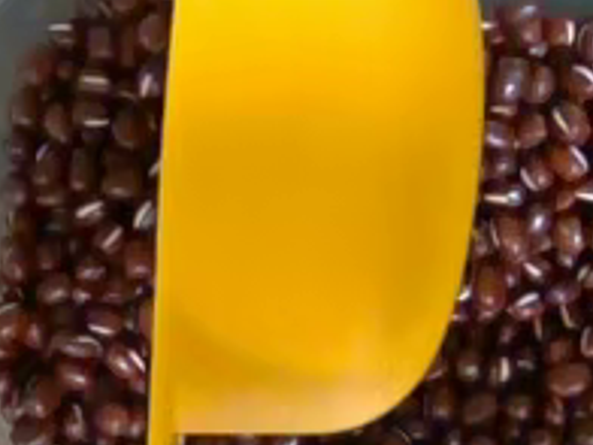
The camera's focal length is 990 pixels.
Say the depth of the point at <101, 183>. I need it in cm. 16.6 cm
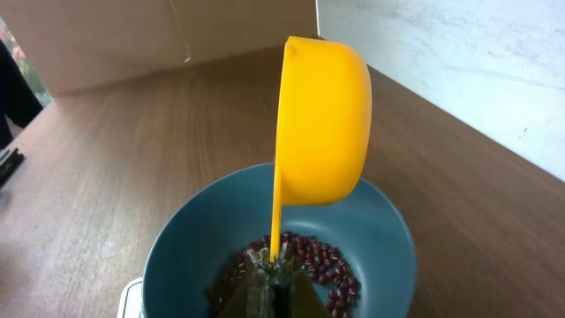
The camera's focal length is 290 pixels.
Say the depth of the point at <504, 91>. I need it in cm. 36.5 cm
